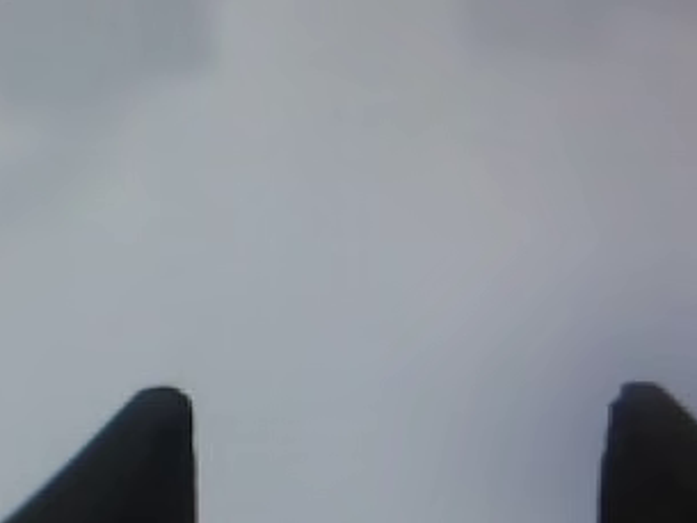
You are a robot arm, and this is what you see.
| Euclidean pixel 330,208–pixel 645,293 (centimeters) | 7.5 |
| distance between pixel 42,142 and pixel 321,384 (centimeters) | 7.7 |
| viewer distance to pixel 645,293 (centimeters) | 25.2 |
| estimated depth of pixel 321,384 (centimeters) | 24.5 |
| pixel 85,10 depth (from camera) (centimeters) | 21.5 |
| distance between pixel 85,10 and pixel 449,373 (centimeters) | 10.8 |
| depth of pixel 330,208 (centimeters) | 23.4 |
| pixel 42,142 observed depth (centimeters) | 22.1 |
